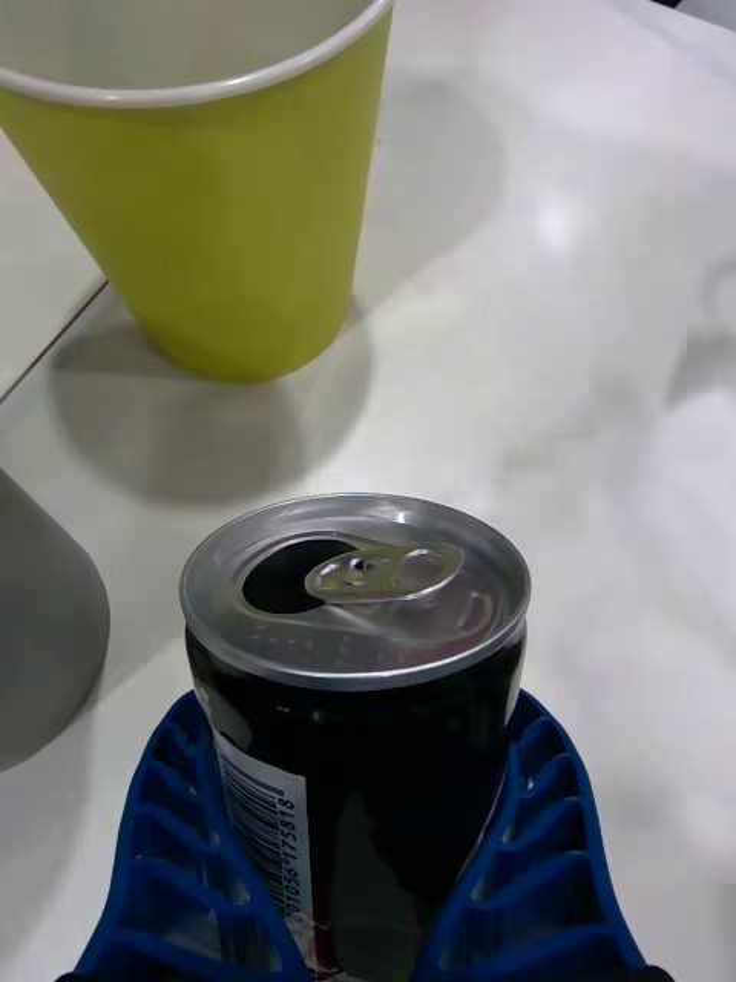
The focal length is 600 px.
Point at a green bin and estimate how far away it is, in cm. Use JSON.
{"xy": [209, 177], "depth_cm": 24.5}
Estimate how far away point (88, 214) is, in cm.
28.2
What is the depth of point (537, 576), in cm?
38.2
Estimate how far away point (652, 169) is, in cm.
51.0
